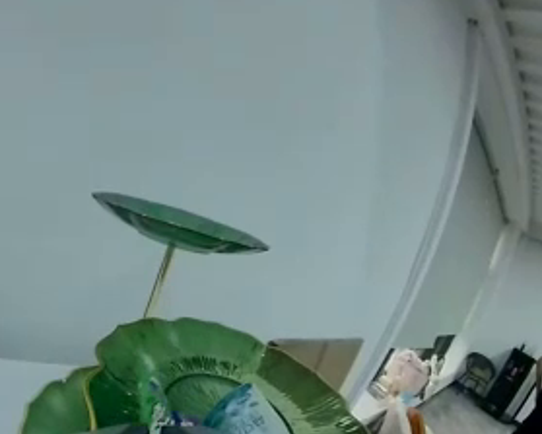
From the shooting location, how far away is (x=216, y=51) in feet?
1.79

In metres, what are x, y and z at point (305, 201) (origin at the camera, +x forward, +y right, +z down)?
(0.803, 0.090, -0.040)

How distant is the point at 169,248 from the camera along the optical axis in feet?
0.89

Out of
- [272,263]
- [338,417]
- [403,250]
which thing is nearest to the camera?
[338,417]

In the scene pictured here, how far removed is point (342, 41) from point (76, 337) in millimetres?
957

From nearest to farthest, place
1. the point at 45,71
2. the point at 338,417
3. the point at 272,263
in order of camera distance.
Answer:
the point at 338,417 → the point at 45,71 → the point at 272,263

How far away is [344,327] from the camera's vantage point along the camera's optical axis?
114.2 cm

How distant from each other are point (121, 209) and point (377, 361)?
1591 millimetres

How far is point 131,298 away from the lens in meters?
0.52

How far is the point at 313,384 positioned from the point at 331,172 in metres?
0.67

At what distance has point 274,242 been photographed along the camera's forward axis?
0.76 m

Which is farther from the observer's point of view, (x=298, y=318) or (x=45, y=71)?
(x=298, y=318)

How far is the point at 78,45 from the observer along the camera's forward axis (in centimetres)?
37.7

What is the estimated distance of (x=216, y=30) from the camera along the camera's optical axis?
536 millimetres

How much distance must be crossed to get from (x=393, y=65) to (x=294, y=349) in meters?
0.96

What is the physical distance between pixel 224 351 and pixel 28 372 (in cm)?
29.7

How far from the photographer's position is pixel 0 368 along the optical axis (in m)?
0.24

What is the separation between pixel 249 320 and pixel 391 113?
0.79 metres

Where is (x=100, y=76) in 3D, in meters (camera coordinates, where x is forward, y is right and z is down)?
(0.411, -0.252, -0.241)

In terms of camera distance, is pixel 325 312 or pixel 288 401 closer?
pixel 288 401

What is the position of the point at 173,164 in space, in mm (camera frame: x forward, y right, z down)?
(531, -173, -102)

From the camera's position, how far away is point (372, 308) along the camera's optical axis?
4.109 feet

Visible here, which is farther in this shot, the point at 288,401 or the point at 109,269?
the point at 109,269
